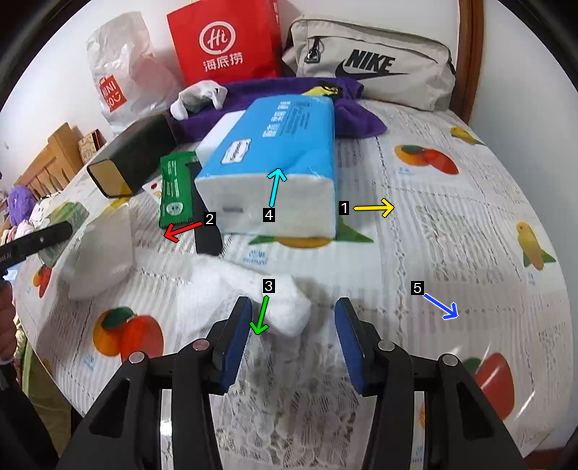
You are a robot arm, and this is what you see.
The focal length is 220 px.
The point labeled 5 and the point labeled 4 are 5.7 inches apart.
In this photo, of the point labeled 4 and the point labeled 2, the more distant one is the point labeled 2.
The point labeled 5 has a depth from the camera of 4.4 inches.
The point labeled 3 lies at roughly 4.8 inches from the camera.
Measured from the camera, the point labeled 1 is 6.7 inches away.
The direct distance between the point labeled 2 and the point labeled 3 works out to 4.7 inches.
